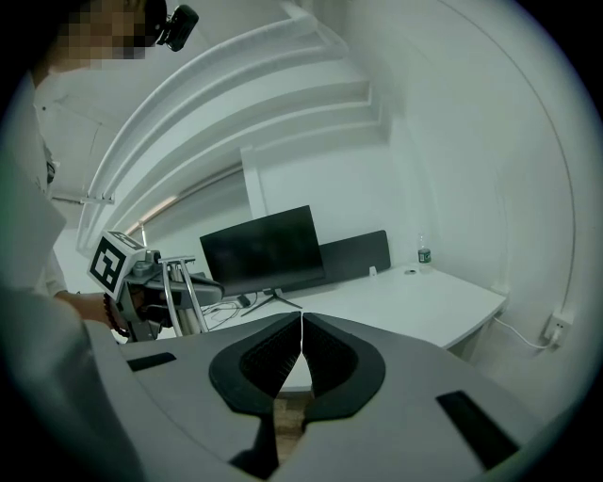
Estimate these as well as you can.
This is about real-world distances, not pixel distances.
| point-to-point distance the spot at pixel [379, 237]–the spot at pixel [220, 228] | 46.2 inches |
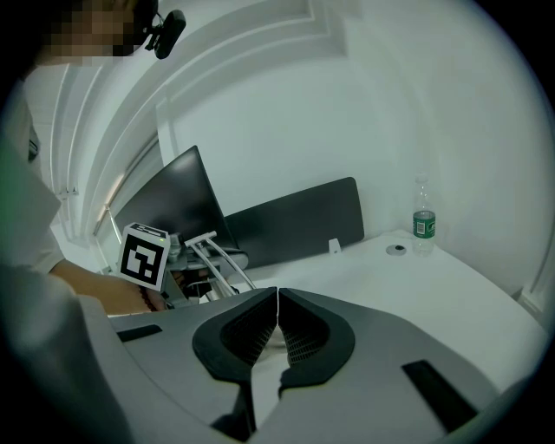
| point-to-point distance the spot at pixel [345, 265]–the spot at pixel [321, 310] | 14.6 inches |
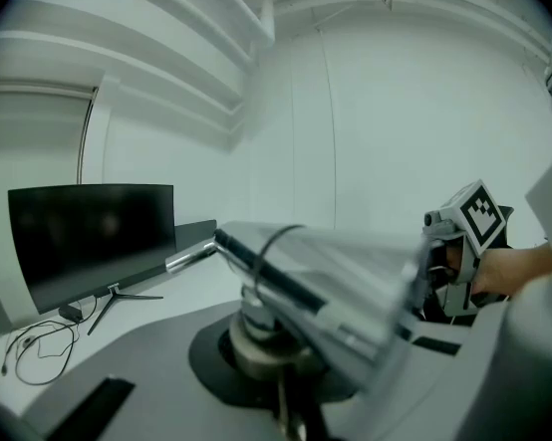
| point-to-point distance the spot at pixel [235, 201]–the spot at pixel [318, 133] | 32.4 inches |
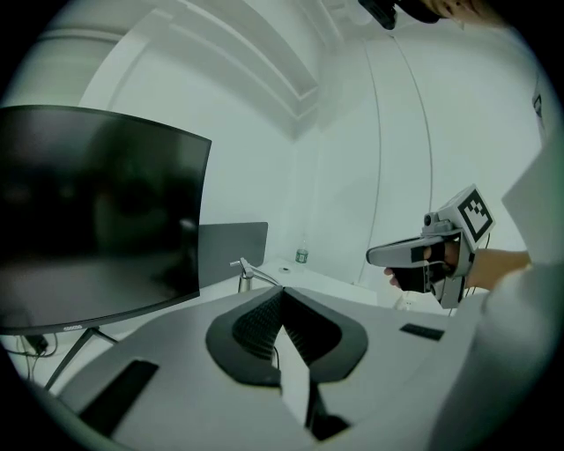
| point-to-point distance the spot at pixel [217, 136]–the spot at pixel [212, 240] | 14.8 inches |
